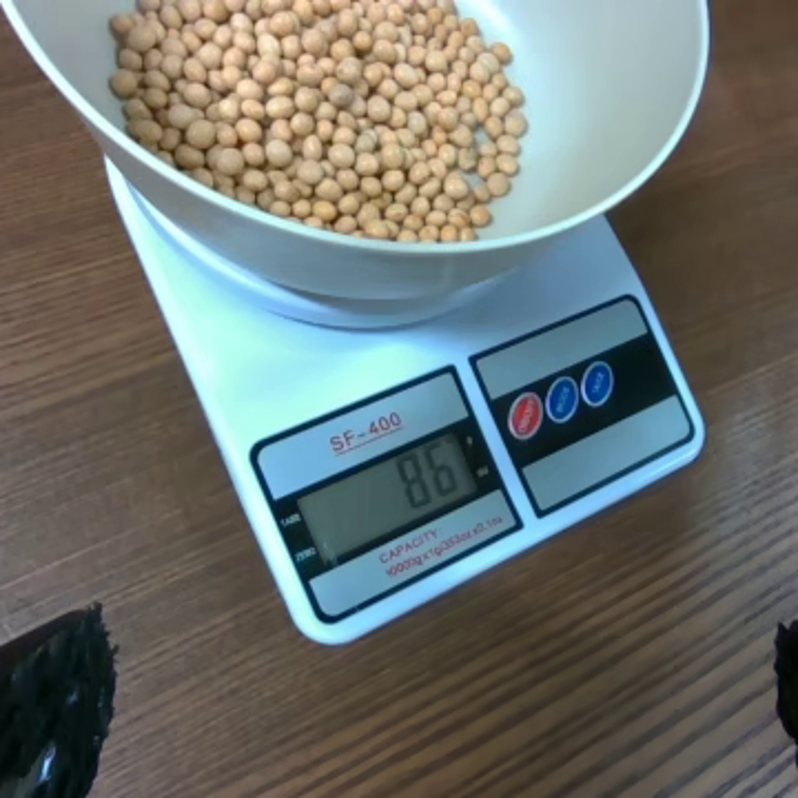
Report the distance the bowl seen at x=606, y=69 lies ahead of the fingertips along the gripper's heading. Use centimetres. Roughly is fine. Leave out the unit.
17
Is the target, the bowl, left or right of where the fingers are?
right
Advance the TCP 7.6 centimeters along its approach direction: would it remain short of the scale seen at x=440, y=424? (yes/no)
yes
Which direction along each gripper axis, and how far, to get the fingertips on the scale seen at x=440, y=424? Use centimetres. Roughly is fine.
1 left, 3 down and 13 forward
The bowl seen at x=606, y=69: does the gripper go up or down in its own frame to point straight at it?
up
